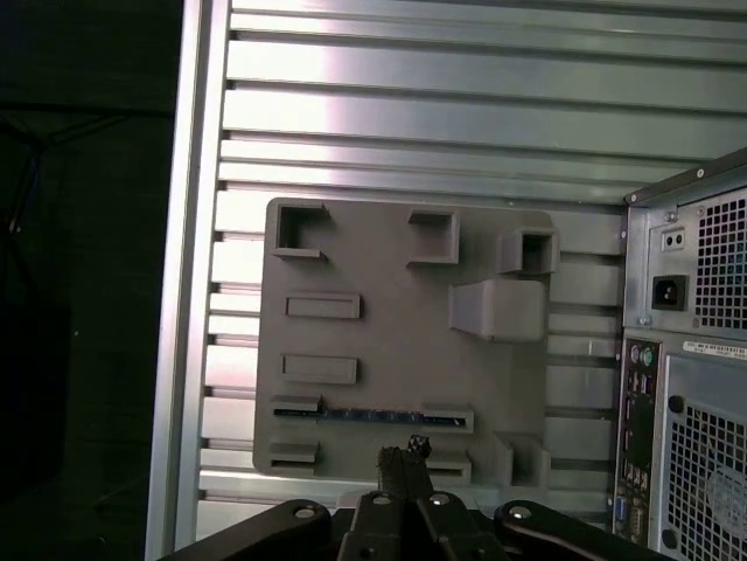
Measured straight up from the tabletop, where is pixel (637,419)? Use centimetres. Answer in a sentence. Pixel (637,419) is 3 cm above the tabletop.
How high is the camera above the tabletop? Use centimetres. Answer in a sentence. The lens's height over the tabletop is 36 cm.
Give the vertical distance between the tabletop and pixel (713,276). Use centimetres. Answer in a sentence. Pixel (713,276) is 8 cm above the tabletop.
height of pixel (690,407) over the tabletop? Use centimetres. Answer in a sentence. Pixel (690,407) is 8 cm above the tabletop.
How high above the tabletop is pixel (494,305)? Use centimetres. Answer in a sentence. Relative to the tabletop, the height of pixel (494,305) is 14 cm.
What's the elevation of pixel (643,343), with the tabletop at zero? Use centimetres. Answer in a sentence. Relative to the tabletop, the height of pixel (643,343) is 3 cm.
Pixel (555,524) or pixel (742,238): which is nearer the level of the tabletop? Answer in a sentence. Of pixel (555,524) and pixel (742,238), pixel (742,238) is lower.
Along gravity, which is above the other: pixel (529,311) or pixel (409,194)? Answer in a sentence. The one that's higher is pixel (529,311).
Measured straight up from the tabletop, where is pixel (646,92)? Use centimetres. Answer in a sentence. Pixel (646,92) is 0 cm above the tabletop.
